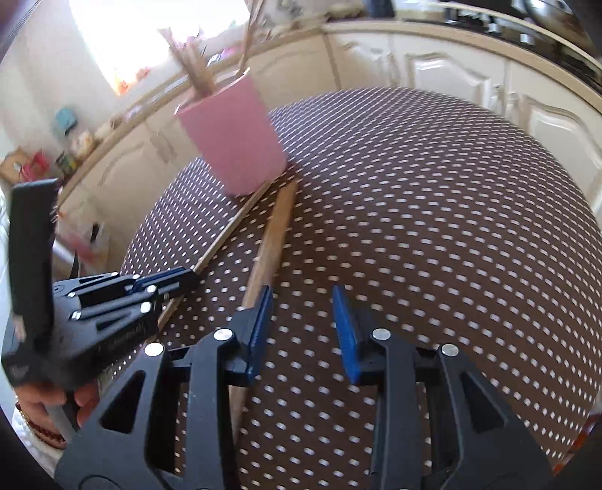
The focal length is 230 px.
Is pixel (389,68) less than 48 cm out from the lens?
nope
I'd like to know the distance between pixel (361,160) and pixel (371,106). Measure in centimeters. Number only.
12.9
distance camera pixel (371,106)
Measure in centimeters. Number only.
28.1
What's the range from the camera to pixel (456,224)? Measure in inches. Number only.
5.8
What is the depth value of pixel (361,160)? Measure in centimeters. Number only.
21.6
